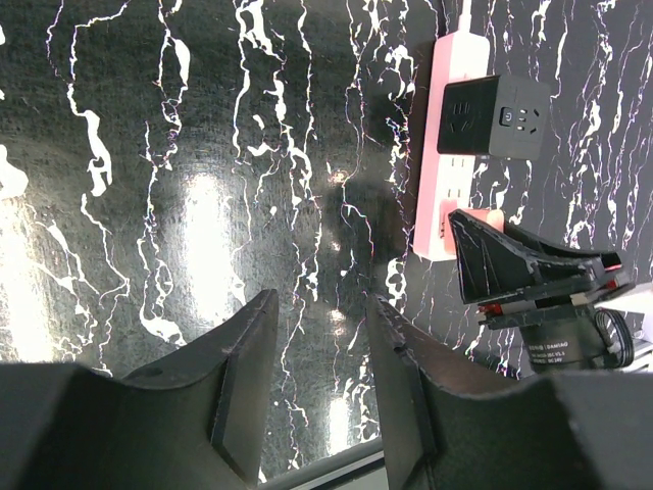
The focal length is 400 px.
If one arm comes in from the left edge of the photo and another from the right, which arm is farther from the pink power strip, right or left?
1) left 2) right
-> 1) left
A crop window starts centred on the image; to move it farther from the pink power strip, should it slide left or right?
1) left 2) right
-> 1) left
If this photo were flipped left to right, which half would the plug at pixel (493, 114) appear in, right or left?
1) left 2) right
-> 1) left
